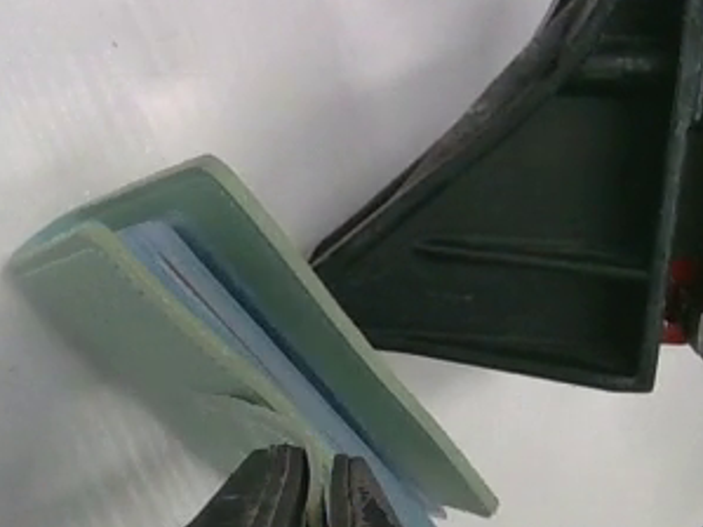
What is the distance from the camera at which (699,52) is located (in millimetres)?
168

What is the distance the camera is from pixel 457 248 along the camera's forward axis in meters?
0.197

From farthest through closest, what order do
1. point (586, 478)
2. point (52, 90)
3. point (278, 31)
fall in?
1. point (586, 478)
2. point (278, 31)
3. point (52, 90)

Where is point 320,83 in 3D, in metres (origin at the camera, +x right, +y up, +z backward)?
(-0.009, 0.051, -0.270)

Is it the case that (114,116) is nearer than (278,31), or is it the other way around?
(114,116)

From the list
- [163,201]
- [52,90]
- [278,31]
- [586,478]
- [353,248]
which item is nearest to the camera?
[163,201]

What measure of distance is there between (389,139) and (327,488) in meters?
0.171

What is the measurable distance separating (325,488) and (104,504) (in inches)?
4.51

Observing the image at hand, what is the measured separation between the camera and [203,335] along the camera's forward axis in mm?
162

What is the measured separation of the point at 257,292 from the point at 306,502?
2.55 inches

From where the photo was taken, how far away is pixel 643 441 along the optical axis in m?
0.336

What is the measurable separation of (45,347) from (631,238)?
0.136 m

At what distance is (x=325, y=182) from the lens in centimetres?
26.9

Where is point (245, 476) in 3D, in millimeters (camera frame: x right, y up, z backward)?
(-14, -29, -124)

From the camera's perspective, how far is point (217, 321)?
6.93 inches

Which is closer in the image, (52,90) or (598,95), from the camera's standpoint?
(598,95)

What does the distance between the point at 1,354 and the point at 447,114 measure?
154 mm

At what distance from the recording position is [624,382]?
7.29 inches

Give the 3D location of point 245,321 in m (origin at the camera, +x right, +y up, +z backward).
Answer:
(-0.021, -0.011, -0.179)

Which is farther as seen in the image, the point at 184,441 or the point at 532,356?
the point at 184,441

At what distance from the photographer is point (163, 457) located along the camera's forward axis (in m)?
0.233

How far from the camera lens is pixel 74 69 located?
0.230m
